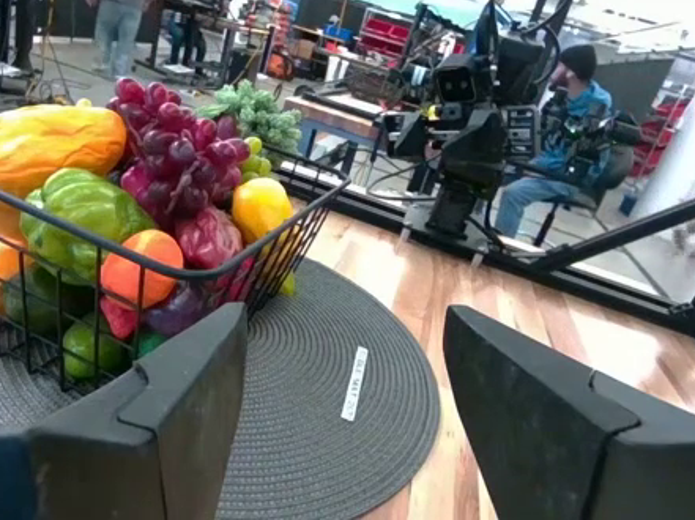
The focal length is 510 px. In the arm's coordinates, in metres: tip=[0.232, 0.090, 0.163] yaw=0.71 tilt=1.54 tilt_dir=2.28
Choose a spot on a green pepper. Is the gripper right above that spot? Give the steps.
Green pepper: at (79, 197)
Going straight down, the gripper lands: below the picture
Offset right in the picture ~ -0.125 m
Offset up in the picture ~ 0.167 m
Picture right, in the arm's axes = (cos(yaw), sin(yaw)) = (cos(0.71), sin(0.71)) = (0.758, 0.652)
Picture up, in the arm's axes = (-sin(yaw), cos(yaw)) = (-0.652, 0.758)
Move = offset right * picture right + offset up * picture up = -0.125 * (0.758, 0.652) + 0.167 * (-0.652, 0.758) = (-0.204, 0.045) m
Target = tip + move = (0.232, 0.090) + (-0.204, 0.045) = (0.028, 0.135) m
Distance to move = sqrt((-0.204)**2 + 0.045**2) = 0.209 m
Lined up (within 0.02 m)? 0.209 >= 0.02, so no
